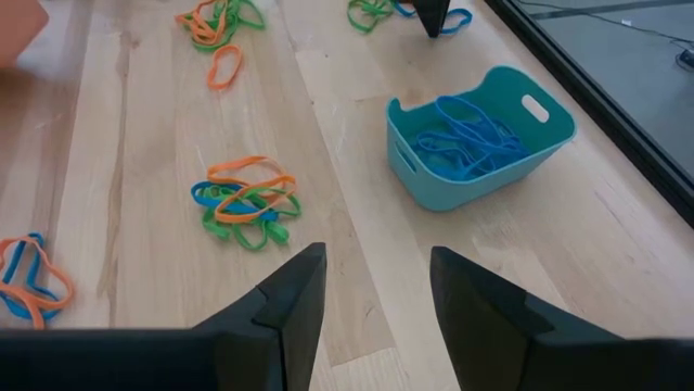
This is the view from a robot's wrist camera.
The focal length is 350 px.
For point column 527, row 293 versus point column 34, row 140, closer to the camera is point column 527, row 293.
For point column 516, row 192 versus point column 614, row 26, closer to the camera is point column 516, row 192.
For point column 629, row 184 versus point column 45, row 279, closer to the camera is point column 45, row 279.
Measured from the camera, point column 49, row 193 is 30.0 cm away.
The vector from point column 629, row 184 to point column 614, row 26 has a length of 239.0 cm.
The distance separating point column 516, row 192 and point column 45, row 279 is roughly 39.6 cm.
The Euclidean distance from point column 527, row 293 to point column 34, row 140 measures 42.9 cm.
